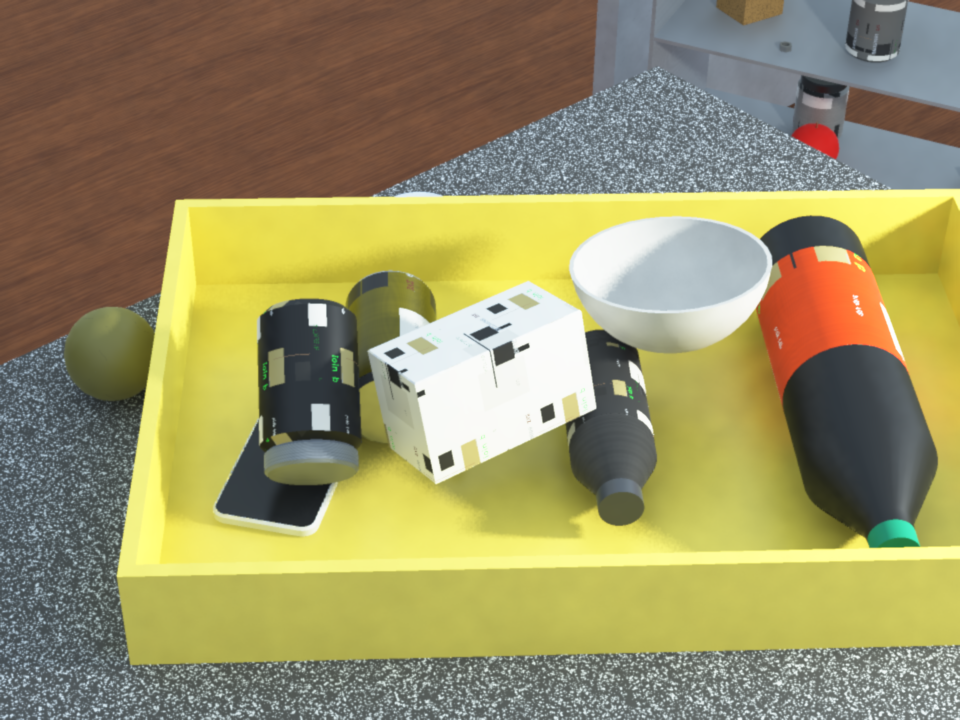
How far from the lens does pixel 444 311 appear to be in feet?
4.604

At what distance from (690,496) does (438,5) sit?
2571 mm

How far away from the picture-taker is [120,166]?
3.192 metres

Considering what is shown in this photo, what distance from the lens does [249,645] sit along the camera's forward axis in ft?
3.659

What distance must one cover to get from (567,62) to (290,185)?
25.90 inches

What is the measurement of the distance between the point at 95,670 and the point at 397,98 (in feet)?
7.765

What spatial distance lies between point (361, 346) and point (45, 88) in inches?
90.78

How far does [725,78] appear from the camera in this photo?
125.92 inches

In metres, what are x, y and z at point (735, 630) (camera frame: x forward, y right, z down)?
(1.126, 0.156, 0.165)

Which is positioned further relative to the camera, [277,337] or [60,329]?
[60,329]

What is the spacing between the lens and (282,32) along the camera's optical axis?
3580 millimetres

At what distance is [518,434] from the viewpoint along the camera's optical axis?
1.200 metres

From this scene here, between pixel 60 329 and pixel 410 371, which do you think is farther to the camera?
pixel 60 329

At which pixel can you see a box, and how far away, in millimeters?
(483, 380), 1169 millimeters

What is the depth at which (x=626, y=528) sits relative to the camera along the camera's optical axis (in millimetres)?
1217

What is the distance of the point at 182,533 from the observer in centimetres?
120.8

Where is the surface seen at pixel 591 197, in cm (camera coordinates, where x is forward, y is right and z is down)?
(139.9, 8.5, -12.3)

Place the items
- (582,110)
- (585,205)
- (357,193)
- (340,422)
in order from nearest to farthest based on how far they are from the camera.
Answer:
(340,422) → (585,205) → (582,110) → (357,193)
